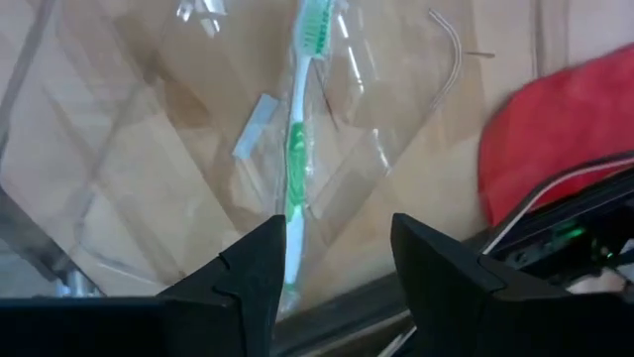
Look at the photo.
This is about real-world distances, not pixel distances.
What distance separates the spot at pixel (81, 272) from the spot at pixel (469, 326)?
=> roughly 217 mm
What's the camera's distance to the spot at pixel (123, 96)?
=> The depth is 161 mm.
Guess how far the spot at pixel (292, 311) is from the lens.
=> Roughly 239 mm from the viewpoint.
Of the two, the spot at pixel (283, 310) and the spot at pixel (534, 68), which one is farther back?
=> The spot at pixel (283, 310) is farther.
The spot at pixel (52, 92) and the spot at pixel (81, 272): how much farther off is the second one?
=> My estimate is 38 mm.
What's the z-distance of the spot at pixel (469, 326) from the camera?
=> Close to 64 mm.
